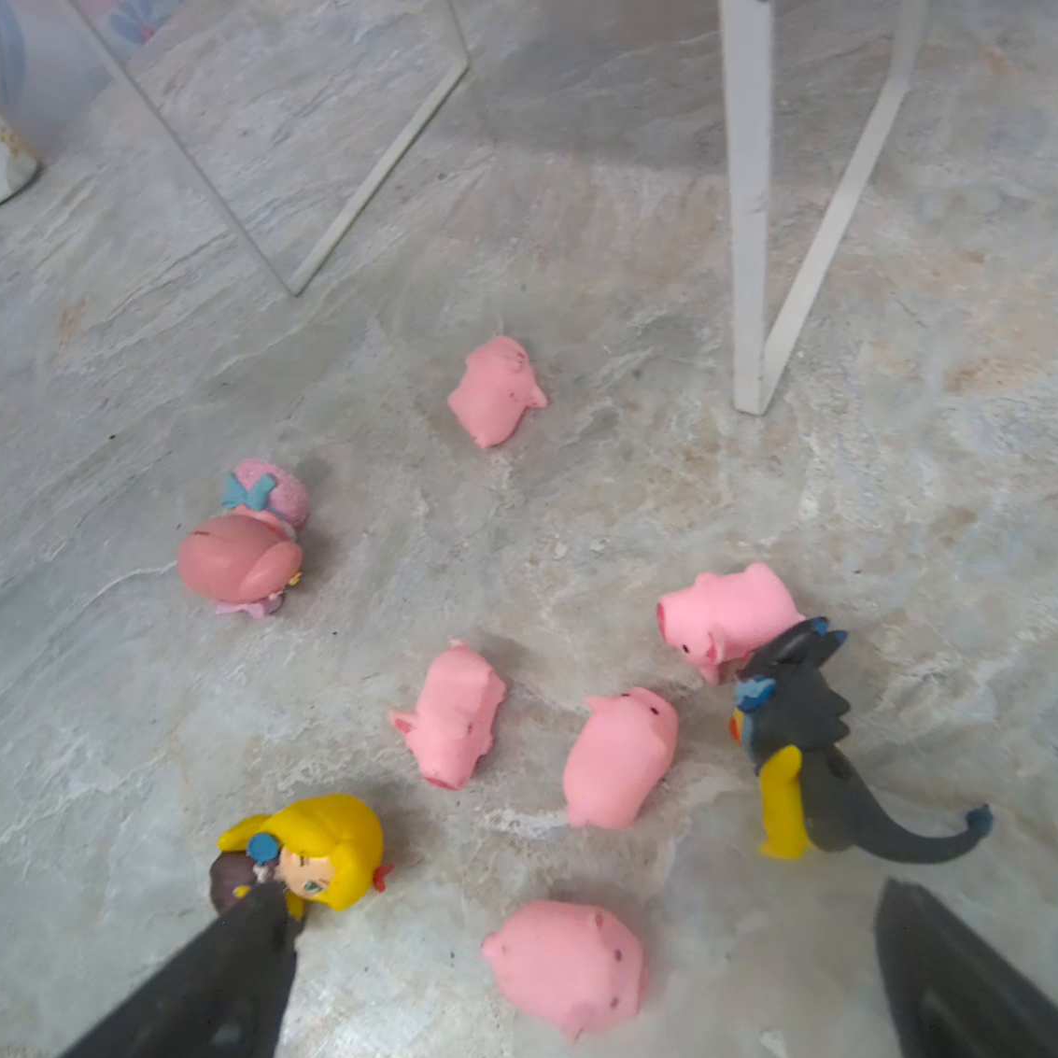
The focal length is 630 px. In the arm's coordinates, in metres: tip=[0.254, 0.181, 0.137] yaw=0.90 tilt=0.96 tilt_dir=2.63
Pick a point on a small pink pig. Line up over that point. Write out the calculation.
Small pink pig: pixel (444, 729)
Going straight down, the gripper lands at: (680, 915)
Offset right in the image ≈ -0.075 m
Offset up in the image ≈ 0.053 m
Image right, in the arm's axes = (cos(yaw), sin(yaw)) = (cos(0.90), sin(0.90)) = (0.622, 0.783)
Image up, in the arm's axes = (-sin(yaw), cos(yaw)) = (-0.783, 0.622)
Move = offset right · image right + offset up · image up = -0.075 · (0.622, 0.783) + 0.053 · (-0.783, 0.622) = (-0.088, -0.026) m
Goal = tip + move = (0.254, 0.181) + (-0.088, -0.026) = (0.166, 0.155) m
Distance to move = √((-0.088)² + (-0.026)²) = 0.092 m
Lined up before moving (within 0.02 m)? 0.092 ≥ 0.02, so no
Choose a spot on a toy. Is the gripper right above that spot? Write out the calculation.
Toy: pixel (625, 749)
Going straight down, the gripper lands at: (680, 915)
Offset right in the image ≈ -0.013 m
Offset up in the image ≈ 0.045 m
Image right, in the arm's axes = (cos(yaw), sin(yaw)) = (cos(0.90), sin(0.90)) = (0.622, 0.783)
Image up, in the arm's axes = (-sin(yaw), cos(yaw)) = (-0.783, 0.622)
Move = offset right · image right + offset up · image up = -0.013 · (0.622, 0.783) + 0.045 · (-0.783, 0.622) = (-0.043, 0.018) m
Goal = tip + move = (0.254, 0.181) + (-0.043, 0.018) = (0.211, 0.199) m
Distance to move = √((-0.043)² + 0.018²) = 0.047 m
Lined up (within 0.02 m)? 0.047 ≥ 0.02, so no
